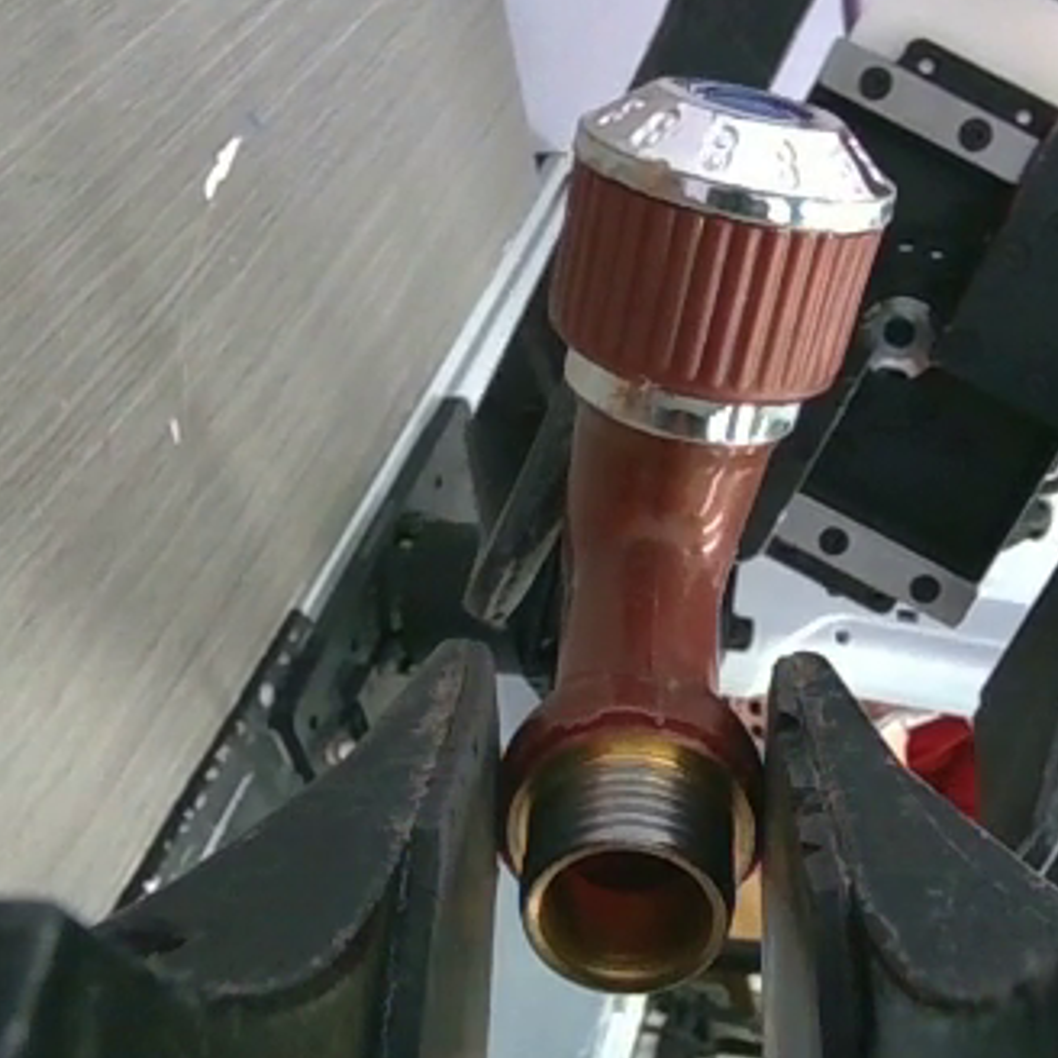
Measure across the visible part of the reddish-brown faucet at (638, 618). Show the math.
True size ≈ 9.5 cm
Edge pixels: (564, 973), (750, 93)
Apparent size = √((750 − 564)² + (973 − 93)²) = 899 px
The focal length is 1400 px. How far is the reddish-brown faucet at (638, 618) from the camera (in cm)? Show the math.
Distance = focal length × true size / apparent size = 1400 × 9.5 / 899 = 14.8 cm
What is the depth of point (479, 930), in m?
0.123
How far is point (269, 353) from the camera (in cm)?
49.0
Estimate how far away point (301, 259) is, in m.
0.508
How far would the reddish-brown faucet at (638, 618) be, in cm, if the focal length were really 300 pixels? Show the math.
Distance = focal length × true size / apparent size = 300 × 9.5 / 899 = 3.2 cm
